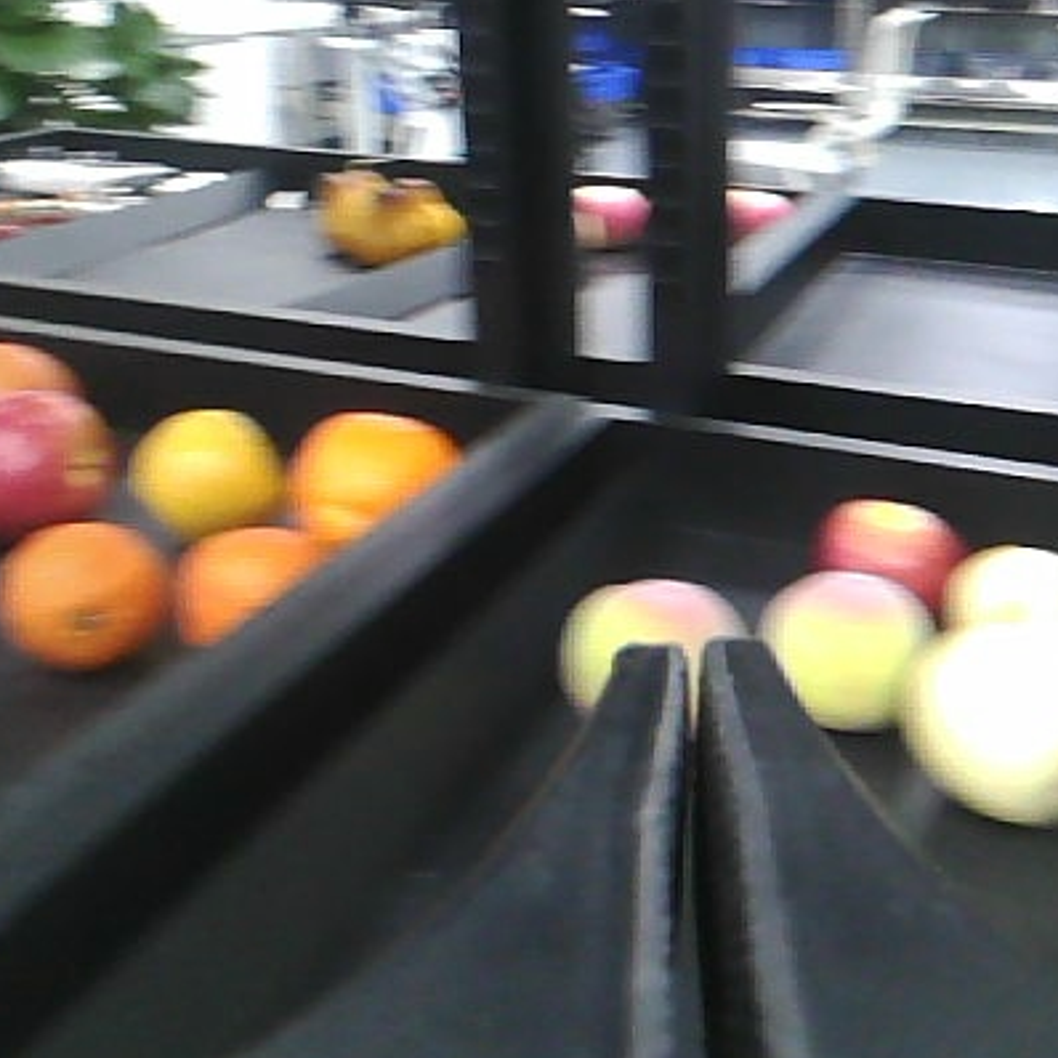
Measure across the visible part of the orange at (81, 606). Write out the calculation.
Physical size ≈ 7.5 cm
Endpoints: (81, 522), (81, 671)
Apparent size = 671 - 522 = 149 px
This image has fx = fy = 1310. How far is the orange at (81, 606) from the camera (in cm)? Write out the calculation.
Distance from the camera = focal length × physical size / apparent size = 1310 × 7.5 / 149 = 65.9 cm
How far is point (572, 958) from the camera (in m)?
0.069
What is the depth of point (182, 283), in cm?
140.2
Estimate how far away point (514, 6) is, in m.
0.846
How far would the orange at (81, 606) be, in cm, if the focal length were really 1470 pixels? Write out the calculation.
Distance from the camera = focal length × physical size / apparent size = 1470 × 7.5 / 149 = 74.0 cm
